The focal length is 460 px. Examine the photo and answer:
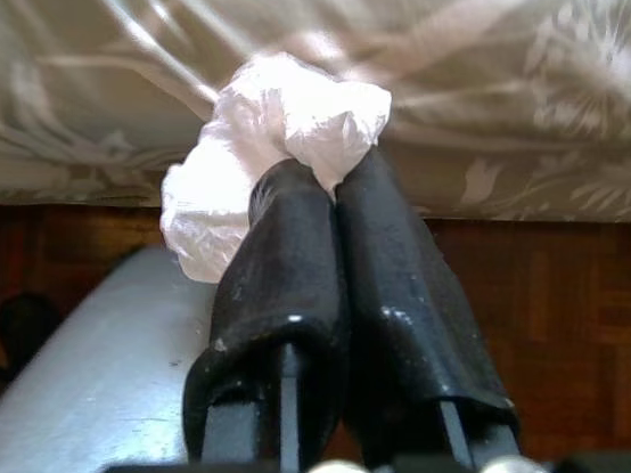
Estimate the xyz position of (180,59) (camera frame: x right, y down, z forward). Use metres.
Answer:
(-0.064, -0.084, 0.214)

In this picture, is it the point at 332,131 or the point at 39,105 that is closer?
the point at 332,131

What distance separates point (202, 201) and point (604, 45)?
0.790 feet

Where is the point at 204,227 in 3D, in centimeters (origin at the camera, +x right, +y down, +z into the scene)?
(-2.6, -0.2, 10.9)

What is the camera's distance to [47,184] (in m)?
0.316

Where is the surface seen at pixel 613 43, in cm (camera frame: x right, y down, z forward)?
(15.8, -10.2, 23.8)

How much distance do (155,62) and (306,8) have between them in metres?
0.077

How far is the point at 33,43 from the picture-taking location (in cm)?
21.0

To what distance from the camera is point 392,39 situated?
0.740 ft

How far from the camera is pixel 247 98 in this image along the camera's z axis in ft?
0.365

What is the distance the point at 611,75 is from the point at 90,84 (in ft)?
0.898

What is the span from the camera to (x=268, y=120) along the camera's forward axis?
0.106 metres

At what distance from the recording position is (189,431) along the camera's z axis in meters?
0.072

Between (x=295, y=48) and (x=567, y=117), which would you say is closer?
(x=295, y=48)

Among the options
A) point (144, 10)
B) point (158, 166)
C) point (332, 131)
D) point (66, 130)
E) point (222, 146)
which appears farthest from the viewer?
point (158, 166)

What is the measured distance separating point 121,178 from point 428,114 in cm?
20.5

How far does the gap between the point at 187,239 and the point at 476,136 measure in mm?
213

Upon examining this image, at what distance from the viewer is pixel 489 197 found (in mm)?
348

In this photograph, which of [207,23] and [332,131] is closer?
[332,131]

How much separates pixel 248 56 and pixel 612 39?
0.191m

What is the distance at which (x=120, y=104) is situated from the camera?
8.93 inches

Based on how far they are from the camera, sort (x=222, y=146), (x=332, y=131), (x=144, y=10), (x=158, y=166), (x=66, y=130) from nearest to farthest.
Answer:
(x=332, y=131), (x=222, y=146), (x=144, y=10), (x=66, y=130), (x=158, y=166)

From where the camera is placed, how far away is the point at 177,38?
0.211m
